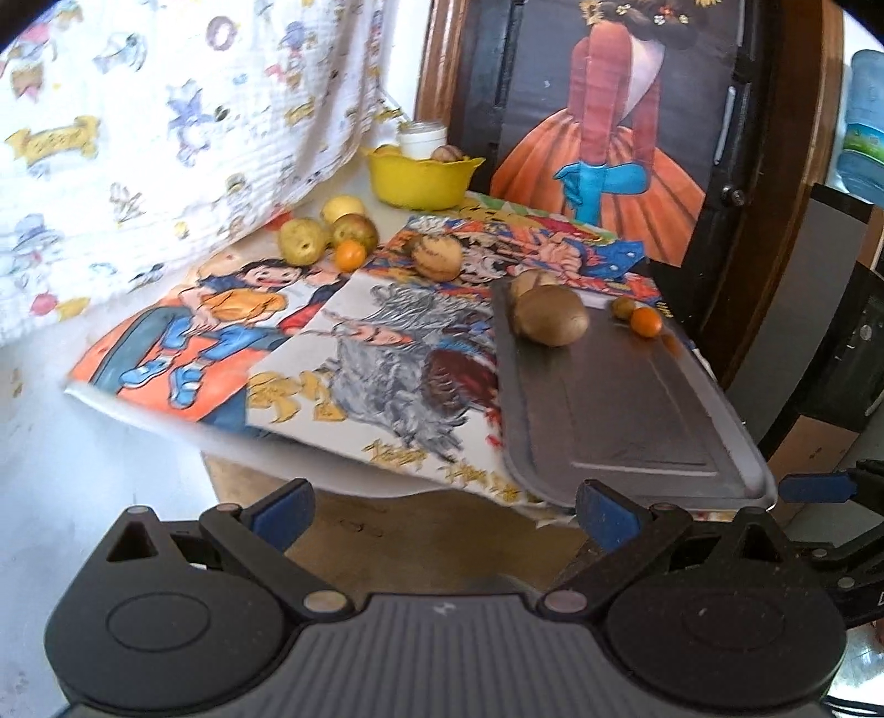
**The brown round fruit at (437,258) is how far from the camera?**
Approx. 397 mm

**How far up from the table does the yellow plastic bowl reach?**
Approx. 113 mm

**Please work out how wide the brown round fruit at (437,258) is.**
Approx. 52 mm

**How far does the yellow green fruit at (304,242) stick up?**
Approx. 54 mm

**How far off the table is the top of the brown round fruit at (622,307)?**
Approx. 26 mm

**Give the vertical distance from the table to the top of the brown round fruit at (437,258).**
Approx. 49 mm

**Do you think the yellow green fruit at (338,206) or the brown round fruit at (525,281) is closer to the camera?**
The brown round fruit

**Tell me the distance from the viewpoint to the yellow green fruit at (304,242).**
Approx. 380 mm

